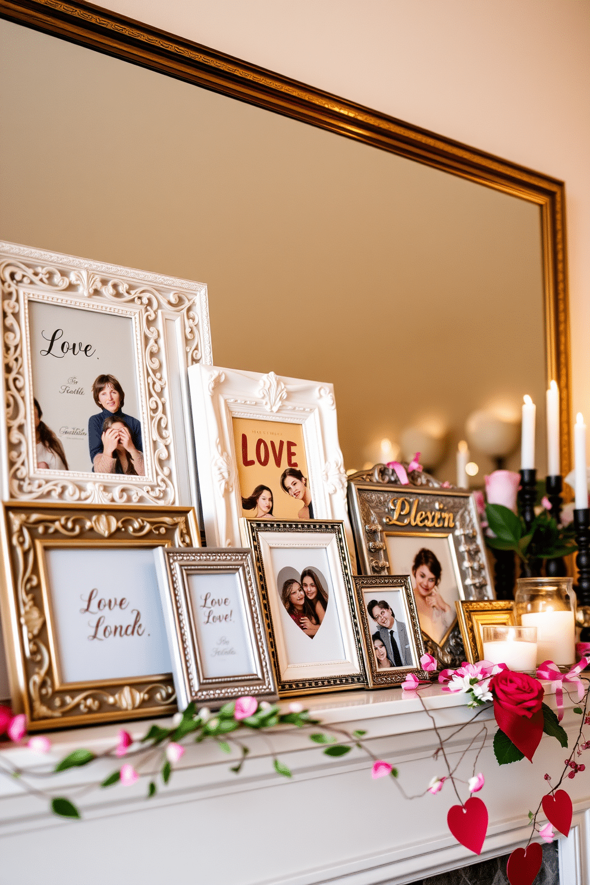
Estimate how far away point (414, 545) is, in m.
1.236
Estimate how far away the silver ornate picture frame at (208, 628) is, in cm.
85.0
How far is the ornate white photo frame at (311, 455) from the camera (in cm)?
107.9
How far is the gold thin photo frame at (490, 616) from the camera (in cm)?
118.2
